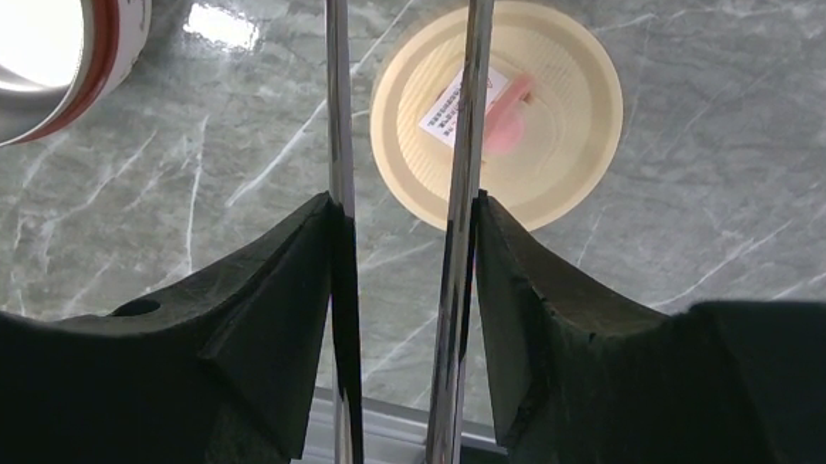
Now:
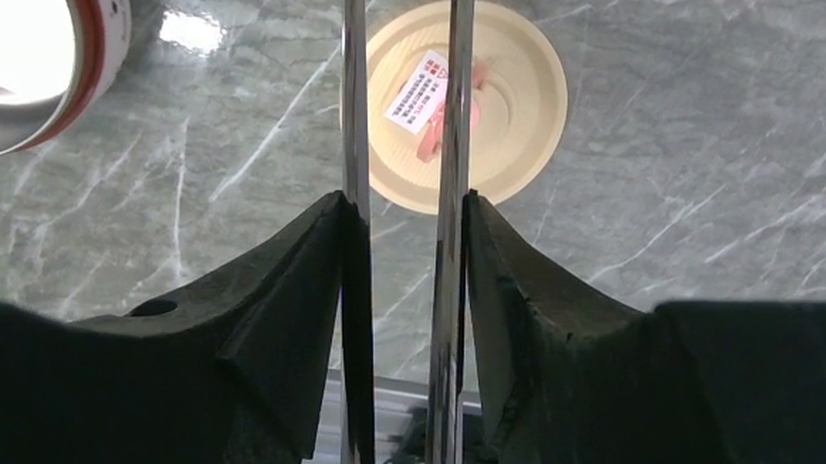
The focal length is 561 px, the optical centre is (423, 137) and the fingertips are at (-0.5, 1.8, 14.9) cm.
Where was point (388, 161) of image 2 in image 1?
[419, 174]
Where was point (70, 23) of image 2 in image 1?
[79, 6]
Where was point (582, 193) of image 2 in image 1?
[630, 222]
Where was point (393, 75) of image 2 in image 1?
[431, 81]
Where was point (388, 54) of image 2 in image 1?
[427, 58]
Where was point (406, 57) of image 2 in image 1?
[447, 62]
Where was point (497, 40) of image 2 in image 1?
[548, 48]
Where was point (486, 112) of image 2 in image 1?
[530, 128]
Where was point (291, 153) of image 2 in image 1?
[315, 161]
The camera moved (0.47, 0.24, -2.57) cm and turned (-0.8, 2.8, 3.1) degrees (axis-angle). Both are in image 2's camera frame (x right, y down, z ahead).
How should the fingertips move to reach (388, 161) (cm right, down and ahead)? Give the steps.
Same point in image 1: (419, 174)
Lens distortion: small
Without the rotation = (419, 174) rotated by (0.8, -2.8, -3.1) degrees = (393, 167)
Disparity in y = 167 − 161 = 6 px, too small to triangulate
Estimated depth ≈ 29.2 cm
Right of the camera = (x − centre x) × depth ÷ focal length = (388 − 423) × 29.2 ÷ 561 = -1.8 cm
Down from the camera = (y − centre y) × depth ÷ focal length = (161 − 137) × 29.2 ÷ 561 = 1.2 cm
Offset = (right, down, depth) − fingertips = (-1.8, 1.2, 29.2) − (-0.5, 1.8, 14.9) = (-1.3, -0.6, 14.3) cm
Between the fingers? no
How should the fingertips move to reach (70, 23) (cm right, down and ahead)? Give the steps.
Same point in image 1: (79, 6)
Lens distortion: small
Without the rotation = (79, 6) rotated by (0.8, -2.8, -3.1) degrees = (32, 14)
Disparity in x = 32 − 70 = -38 px
Pixels from centre = 32 − 423 = -391 px
Depth = (focal length × move right − pixels from centre × move ahead) ÷ disparity = (561 × 0.47 − (-391) × (-2.57)) ÷ (-38) = (263.67 − 1004.87) ÷ (-38) = -741.2 ÷ (-38) = 19.5 cm
Right of the camera ≈ -12.5 cm
Down from the camera ≈ -4.0 cm
Offset = (right, down, depth) − fingertips = (-12.5, -4.0, 19.5) − (-0.5, 1.8, 14.9) = (-12.0, -5.8, 4.6) cm
Between the fingers? no
